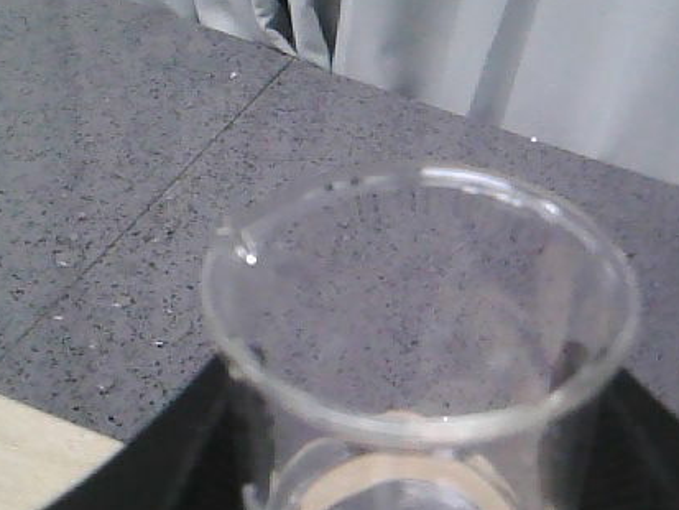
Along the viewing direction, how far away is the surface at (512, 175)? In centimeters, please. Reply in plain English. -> The z-distance from the camera to the surface at (512, 175) is 52.0 centimetres.
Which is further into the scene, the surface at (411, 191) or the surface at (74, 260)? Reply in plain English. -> Comparing the surface at (74, 260) and the surface at (411, 191), the more distant object is the surface at (74, 260).
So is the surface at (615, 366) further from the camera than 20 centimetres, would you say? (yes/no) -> No
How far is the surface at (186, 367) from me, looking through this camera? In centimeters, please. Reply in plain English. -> Measured from the camera, the surface at (186, 367) is 38.1 centimetres away.
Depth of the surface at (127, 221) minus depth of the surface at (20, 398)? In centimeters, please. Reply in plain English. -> From the viewpoint, the surface at (127, 221) is farther than the surface at (20, 398) by approximately 8.4 centimetres.
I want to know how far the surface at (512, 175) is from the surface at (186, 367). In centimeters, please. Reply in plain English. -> Taking depth into account, the surface at (512, 175) and the surface at (186, 367) are 25.1 centimetres apart.
